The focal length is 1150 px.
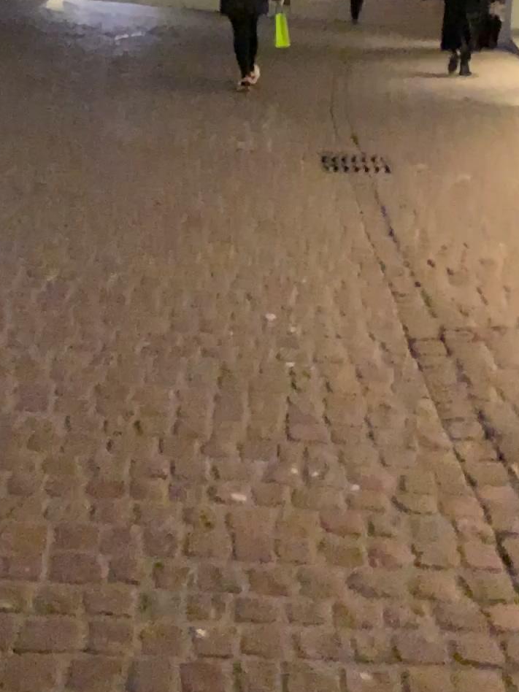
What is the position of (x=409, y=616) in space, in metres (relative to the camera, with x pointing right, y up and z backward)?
(0.28, -0.51, -2.30)

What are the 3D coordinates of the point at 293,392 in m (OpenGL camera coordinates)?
(0.09, -0.12, -3.21)

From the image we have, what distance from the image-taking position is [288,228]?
15.4ft

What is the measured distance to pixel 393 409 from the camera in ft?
10.3

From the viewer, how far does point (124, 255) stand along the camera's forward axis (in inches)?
167

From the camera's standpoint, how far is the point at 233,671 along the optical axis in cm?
211

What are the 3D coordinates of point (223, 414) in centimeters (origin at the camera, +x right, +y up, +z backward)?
(-10, -18, -306)

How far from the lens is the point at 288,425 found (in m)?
3.02

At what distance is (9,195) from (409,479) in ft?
8.90

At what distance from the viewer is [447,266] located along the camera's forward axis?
4.28m

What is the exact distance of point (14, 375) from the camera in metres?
3.19

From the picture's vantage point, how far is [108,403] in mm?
3072

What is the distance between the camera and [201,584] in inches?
92.4
